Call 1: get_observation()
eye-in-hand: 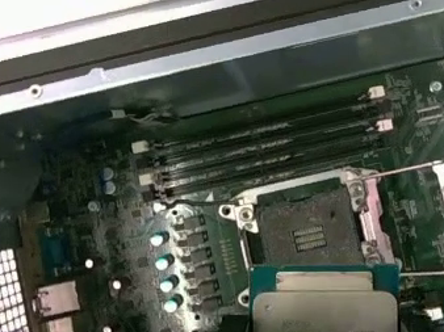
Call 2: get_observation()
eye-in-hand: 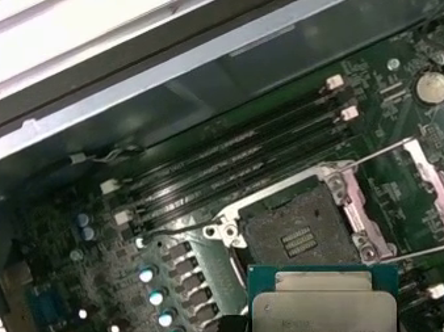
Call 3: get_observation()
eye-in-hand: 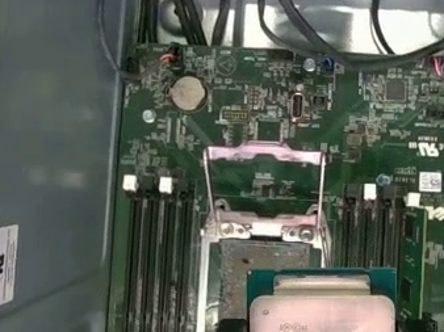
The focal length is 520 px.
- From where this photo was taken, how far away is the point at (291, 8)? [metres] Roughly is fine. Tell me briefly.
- The point at (291, 8) is at a depth of 0.25 metres.
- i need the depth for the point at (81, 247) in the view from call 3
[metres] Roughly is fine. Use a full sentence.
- The point at (81, 247) in the view from call 3 lies at roughly 0.28 metres from the camera.
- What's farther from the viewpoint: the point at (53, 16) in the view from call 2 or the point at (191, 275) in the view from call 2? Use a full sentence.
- Of the point at (53, 16) in the view from call 2 and the point at (191, 275) in the view from call 2, the more distant from the viewpoint is the point at (53, 16) in the view from call 2.
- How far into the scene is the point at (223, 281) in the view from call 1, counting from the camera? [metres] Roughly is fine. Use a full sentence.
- The estimated depth of the point at (223, 281) in the view from call 1 from the camera is 0.33 metres.
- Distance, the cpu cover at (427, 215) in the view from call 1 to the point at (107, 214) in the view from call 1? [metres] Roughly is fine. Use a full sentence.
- In the real scene, the cpu cover at (427, 215) in the view from call 1 and the point at (107, 214) in the view from call 1 are separated by 0.20 metres, point to point.
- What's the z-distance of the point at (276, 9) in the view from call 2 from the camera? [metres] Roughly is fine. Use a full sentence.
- From the lens, the point at (276, 9) in the view from call 2 is about 0.17 metres away.
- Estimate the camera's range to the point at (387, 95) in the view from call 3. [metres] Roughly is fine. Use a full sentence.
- The camera's distance to the point at (387, 95) in the view from call 3 comes out to 0.30 metres.
